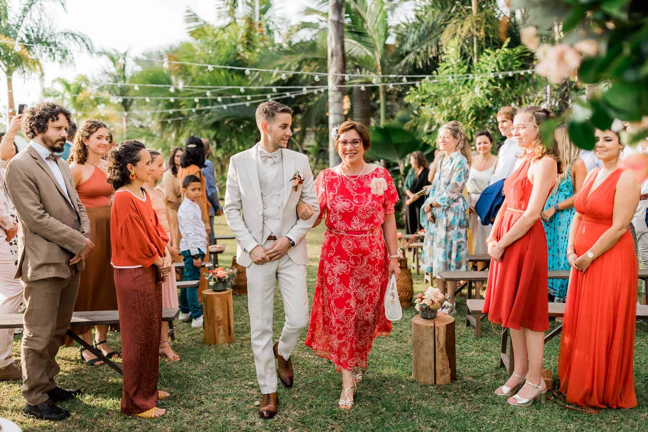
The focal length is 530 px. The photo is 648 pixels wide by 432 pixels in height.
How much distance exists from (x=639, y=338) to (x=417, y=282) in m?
3.29

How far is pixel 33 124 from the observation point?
12.3 feet

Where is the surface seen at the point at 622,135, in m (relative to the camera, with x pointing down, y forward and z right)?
(-0.17, 1.14, 0.64)

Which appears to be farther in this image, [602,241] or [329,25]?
[329,25]

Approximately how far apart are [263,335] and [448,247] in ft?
10.1

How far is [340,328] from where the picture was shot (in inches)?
160

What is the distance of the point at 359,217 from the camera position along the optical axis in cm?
405

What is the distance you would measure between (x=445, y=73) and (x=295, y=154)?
32.6 ft

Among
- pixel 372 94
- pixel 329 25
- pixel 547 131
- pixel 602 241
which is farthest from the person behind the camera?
pixel 372 94

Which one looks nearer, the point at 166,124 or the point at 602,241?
the point at 602,241

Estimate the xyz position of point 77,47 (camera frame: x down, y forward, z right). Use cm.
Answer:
(-604, 1883, -879)

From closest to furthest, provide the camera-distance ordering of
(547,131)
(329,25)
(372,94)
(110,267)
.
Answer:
(547,131)
(110,267)
(329,25)
(372,94)

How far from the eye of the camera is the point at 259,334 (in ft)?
12.8

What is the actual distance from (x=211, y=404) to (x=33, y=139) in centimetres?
236

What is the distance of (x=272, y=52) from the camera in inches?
703

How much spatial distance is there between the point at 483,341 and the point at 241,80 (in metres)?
15.8

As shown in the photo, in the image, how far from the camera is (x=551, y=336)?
4.34 metres

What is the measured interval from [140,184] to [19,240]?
1014 mm

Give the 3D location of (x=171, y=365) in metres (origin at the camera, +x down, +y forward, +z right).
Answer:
(1.40, 4.91, -1.42)

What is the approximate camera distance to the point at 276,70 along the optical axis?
16.9 meters

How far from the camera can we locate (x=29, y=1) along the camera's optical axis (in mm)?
17609

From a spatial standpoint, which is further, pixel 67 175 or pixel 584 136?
pixel 67 175

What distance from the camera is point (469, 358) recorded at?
488cm
